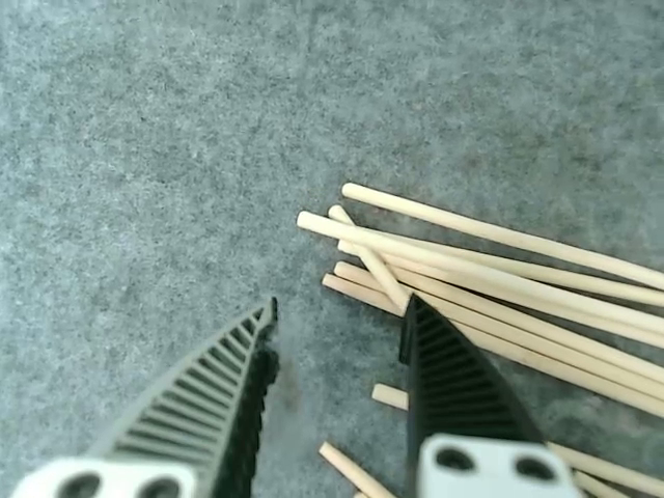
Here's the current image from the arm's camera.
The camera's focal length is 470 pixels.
Operator: Find the distance between the chopsticks at (467, 260) and the camera. In mm, please. Digits only.
Robot: 147
Operator: Checking: how far is the surface at (27, 343) from my camera right now? In mm, please. Digits only.
Robot: 155
Operator: Tell me the distance between the chopsticks at (467, 260) and the surface at (634, 289). In mm, please. Digits only.
Robot: 53
Operator: what is distance of the surface at (634, 289) to the camera
In mm, please. Digits only.
Robot: 147
Operator: In three-dimensional space, how far apart are the surface at (397, 221) and the surface at (374, 420)? In mm, please. Digits only.
Robot: 66
Operator: From the camera, how far is the surface at (374, 420)? In mm, please. Digits only.
Robot: 155
Operator: Checking: how far is the surface at (521, 141) from my camera right now? In mm, please. Digits only.
Robot: 160
Operator: distance from the surface at (27, 343) to the surface at (635, 81)? In mm, please. Digits only.
Robot: 221
